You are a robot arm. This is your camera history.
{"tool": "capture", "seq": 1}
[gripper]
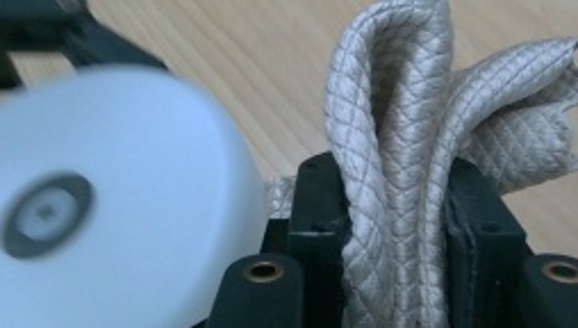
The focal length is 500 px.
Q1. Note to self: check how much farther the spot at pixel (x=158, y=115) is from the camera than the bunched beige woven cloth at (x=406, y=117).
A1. 2.3 centimetres.

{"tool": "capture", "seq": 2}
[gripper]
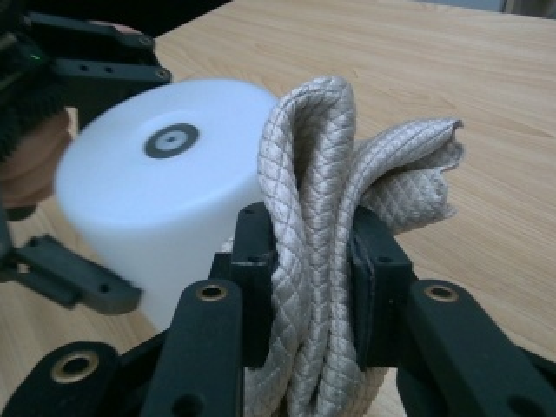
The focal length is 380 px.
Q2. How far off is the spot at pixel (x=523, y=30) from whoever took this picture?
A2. 37.8 centimetres.

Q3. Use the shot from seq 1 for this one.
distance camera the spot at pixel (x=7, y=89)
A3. 18.3 centimetres.

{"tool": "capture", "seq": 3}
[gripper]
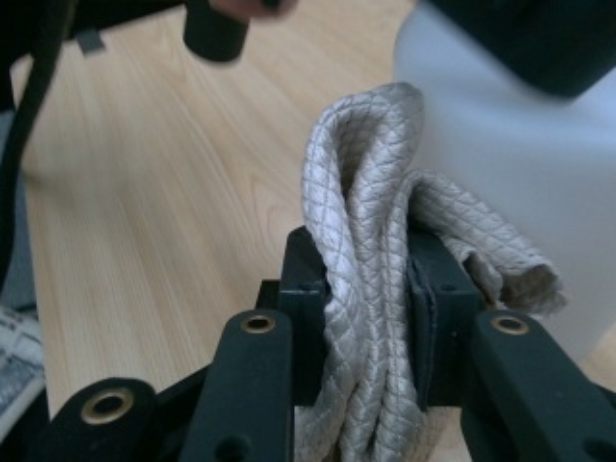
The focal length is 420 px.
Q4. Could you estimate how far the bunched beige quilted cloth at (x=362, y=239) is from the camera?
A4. 8.2 centimetres.

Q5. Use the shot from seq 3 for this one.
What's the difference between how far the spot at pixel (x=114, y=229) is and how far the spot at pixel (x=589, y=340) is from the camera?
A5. 9.1 centimetres.

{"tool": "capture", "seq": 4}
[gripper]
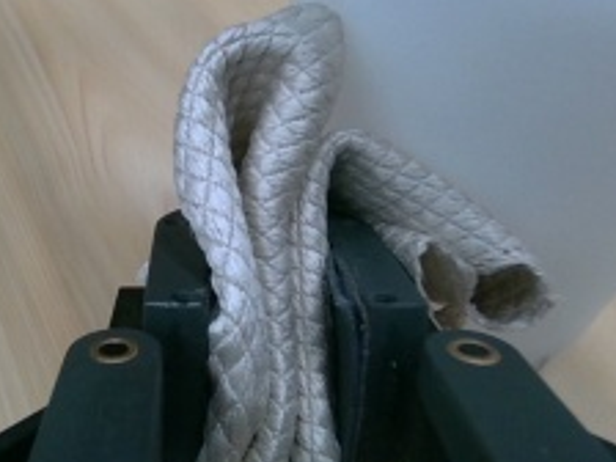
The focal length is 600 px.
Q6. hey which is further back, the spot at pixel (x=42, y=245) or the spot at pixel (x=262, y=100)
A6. The spot at pixel (x=42, y=245).

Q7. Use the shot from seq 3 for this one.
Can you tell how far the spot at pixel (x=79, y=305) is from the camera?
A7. 20.8 centimetres.

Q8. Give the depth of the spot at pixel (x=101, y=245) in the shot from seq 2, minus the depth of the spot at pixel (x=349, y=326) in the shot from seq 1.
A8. 3.0 centimetres.

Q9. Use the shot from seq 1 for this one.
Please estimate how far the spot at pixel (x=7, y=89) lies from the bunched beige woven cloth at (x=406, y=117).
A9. 15.5 centimetres.

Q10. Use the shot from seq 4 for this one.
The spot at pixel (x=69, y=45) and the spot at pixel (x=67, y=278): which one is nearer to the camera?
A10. The spot at pixel (x=67, y=278).

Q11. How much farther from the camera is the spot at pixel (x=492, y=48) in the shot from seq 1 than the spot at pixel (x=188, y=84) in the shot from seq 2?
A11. 11.4 centimetres.

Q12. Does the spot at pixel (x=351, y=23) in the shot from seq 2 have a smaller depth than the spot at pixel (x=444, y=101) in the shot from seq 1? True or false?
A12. False.

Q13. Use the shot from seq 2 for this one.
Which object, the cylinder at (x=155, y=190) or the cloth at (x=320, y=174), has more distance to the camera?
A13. The cylinder.

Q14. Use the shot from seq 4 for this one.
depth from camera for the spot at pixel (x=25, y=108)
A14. 21.3 centimetres.

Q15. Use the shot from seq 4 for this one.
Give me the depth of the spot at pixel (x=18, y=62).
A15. 22.8 centimetres.

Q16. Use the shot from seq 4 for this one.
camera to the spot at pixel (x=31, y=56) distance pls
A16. 23.0 centimetres.

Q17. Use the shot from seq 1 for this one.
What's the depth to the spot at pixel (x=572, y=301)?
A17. 5.8 centimetres.

